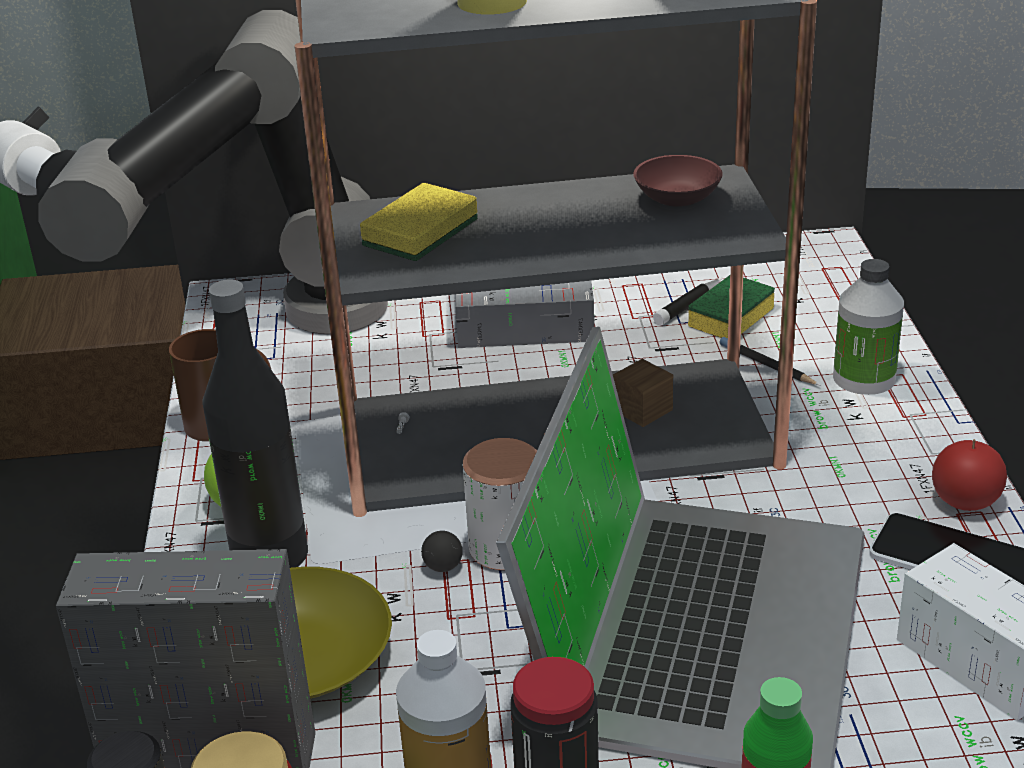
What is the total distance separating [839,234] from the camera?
80.05 inches

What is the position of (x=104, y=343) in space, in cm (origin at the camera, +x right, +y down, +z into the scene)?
(-79.3, -7.9, 300.3)

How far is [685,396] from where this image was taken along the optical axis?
1.705 meters

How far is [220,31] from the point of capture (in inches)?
71.91

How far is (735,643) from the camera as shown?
53.92 inches

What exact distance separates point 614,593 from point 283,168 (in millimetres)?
670

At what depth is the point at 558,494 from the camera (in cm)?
131.3

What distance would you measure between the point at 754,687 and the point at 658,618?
4.63 inches

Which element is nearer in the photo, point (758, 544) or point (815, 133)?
point (758, 544)

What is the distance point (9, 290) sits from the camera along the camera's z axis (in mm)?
3199

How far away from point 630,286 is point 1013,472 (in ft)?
4.321

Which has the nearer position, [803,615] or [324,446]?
[803,615]

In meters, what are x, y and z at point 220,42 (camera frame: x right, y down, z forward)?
(-0.346, -0.406, 1.834)

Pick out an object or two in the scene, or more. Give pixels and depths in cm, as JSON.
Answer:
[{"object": "jar", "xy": [554, 715], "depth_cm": 116.5}, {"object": "box", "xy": [188, 648], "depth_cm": 118.4}]

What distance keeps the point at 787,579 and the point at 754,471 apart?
0.188 metres

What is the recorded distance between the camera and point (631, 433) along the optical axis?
1650 millimetres

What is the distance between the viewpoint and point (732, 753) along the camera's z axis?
1.262 metres

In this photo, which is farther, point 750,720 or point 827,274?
point 827,274
